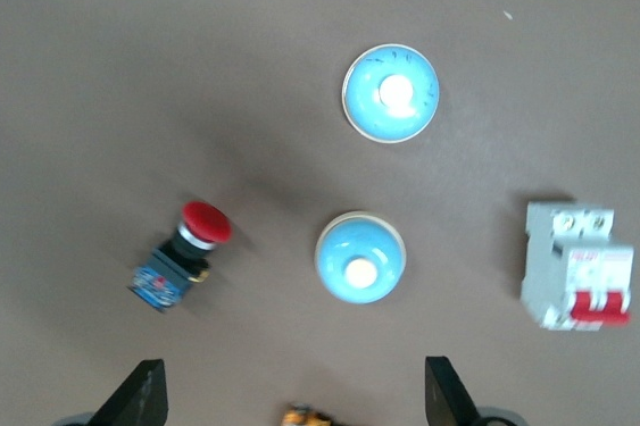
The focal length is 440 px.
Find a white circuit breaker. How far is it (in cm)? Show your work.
Position in the image: (575, 287)
Edge pixels: (527, 263), (630, 270)
Span in the image = √((630 - 527)² + (270 - 263)²) = 103 px
Physical span ≈ 6.5 cm
Distance = focal length × physical span / span in the image = 440 × 6.5 / 103 = 27.8 cm
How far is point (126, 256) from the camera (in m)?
0.34
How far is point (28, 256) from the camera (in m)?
0.34
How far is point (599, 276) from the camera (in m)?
0.25
